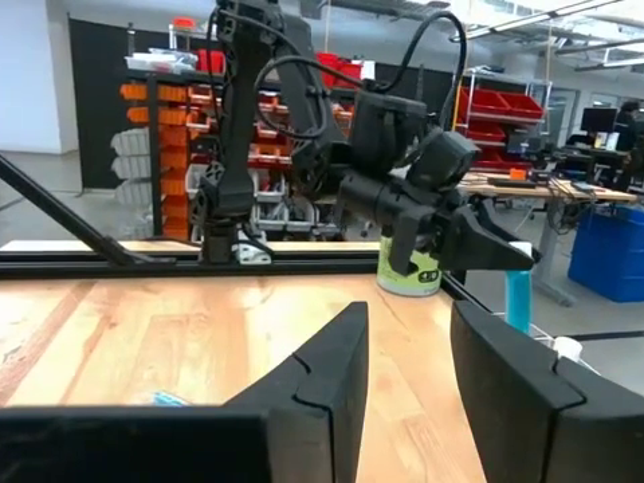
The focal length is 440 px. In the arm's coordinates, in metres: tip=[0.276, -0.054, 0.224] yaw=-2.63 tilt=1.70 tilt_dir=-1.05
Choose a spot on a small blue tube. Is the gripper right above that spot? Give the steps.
Small blue tube: pixel (518, 279)
Spot straight below the gripper: below the image
Gap right in the image: about 0.128 m
Gap up in the image: about 0.265 m
Image right, in the arm's axes = (cos(yaw), sin(yaw)) = (cos(-2.63), sin(-2.63)) = (-0.872, -0.490)
Image up, in the arm's axes = (-sin(yaw), cos(yaw)) = (0.490, -0.872)
Move = gap right * image right + gap up * image up = 0.128 * (-0.872, -0.490) + 0.265 * (0.490, -0.872) = (0.018, -0.294) m
Goal = tip + move = (0.276, -0.054) + (0.018, -0.294) = (0.294, -0.348) m
Length of the move = sqrt(0.018^2 + (-0.294)^2) = 0.295 m
Lined up (within 0.02 m)? 0.295 >= 0.02, so no
